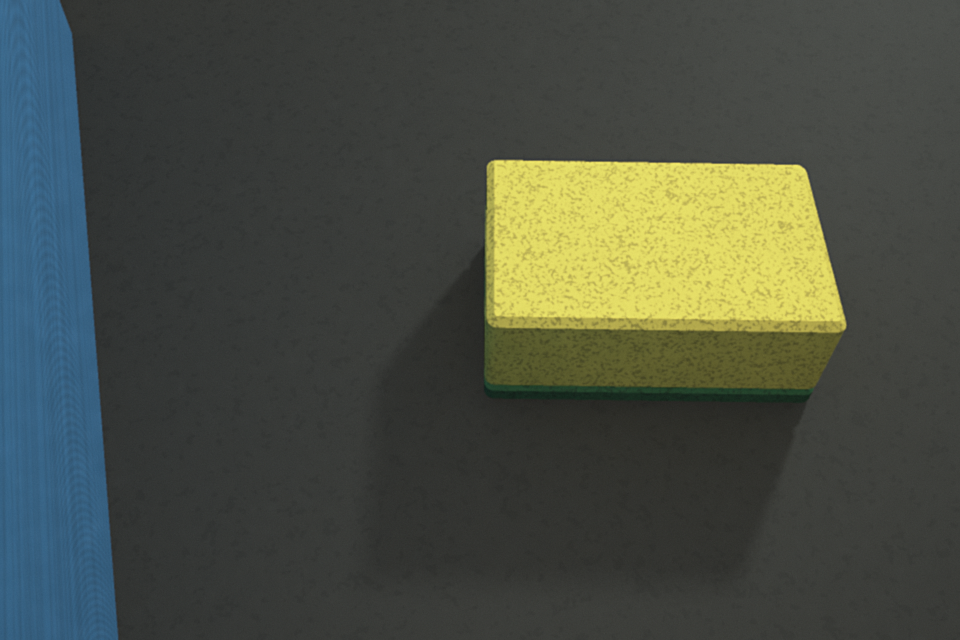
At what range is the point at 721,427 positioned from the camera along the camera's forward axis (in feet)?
0.888

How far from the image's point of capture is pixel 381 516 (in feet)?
0.832

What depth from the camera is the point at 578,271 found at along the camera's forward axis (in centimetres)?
25.6

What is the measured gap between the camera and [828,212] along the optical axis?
31.8 cm

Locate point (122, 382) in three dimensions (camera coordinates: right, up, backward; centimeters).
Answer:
(-9.8, -1.7, -27.6)

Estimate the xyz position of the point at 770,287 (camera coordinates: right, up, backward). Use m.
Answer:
(0.073, 0.008, -0.254)

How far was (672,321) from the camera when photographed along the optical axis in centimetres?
24.7

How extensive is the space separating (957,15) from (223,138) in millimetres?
274

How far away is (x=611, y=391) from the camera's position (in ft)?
0.888

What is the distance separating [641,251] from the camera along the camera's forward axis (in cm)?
26.0

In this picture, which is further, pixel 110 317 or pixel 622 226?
pixel 110 317

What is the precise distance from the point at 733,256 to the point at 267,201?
0.478 feet

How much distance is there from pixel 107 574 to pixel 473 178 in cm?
16.1

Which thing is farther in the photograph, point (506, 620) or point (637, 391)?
point (637, 391)

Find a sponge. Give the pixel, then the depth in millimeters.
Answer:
(655,282), 254 millimeters

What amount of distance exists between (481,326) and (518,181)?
43 millimetres

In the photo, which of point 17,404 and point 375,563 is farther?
point 375,563

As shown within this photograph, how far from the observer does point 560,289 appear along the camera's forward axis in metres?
0.252
